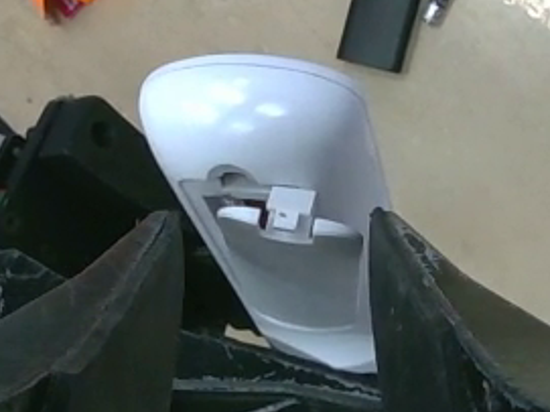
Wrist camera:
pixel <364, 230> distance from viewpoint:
16 cm
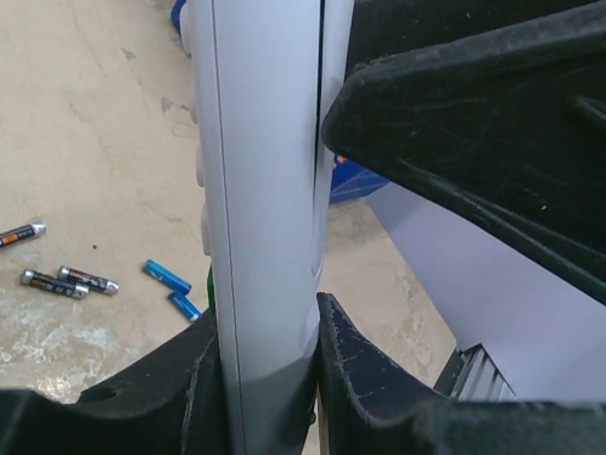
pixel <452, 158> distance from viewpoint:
7 cm
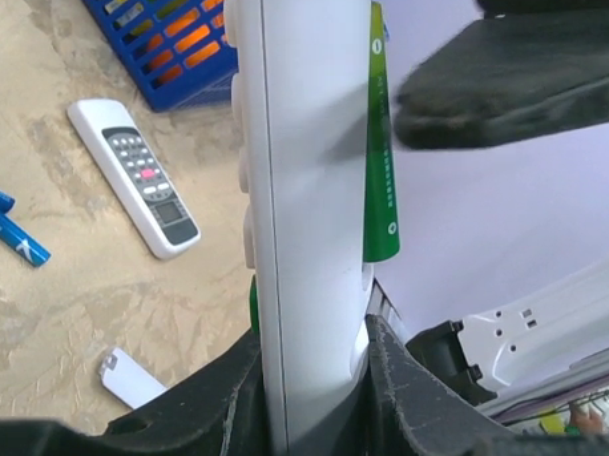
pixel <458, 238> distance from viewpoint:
75 cm
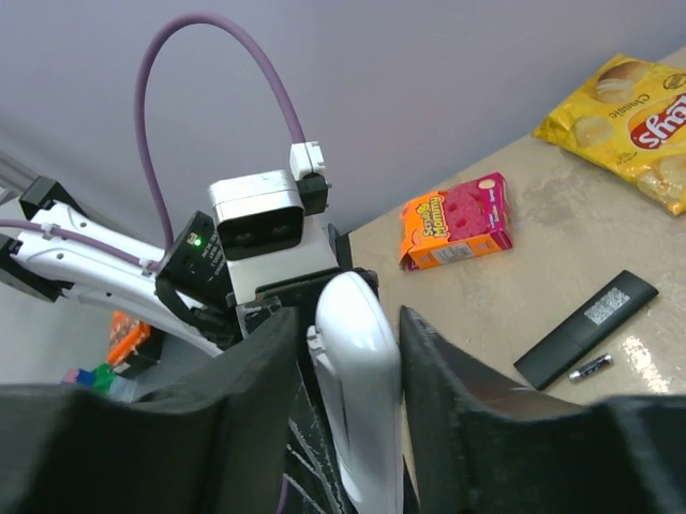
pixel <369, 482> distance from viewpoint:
16 cm
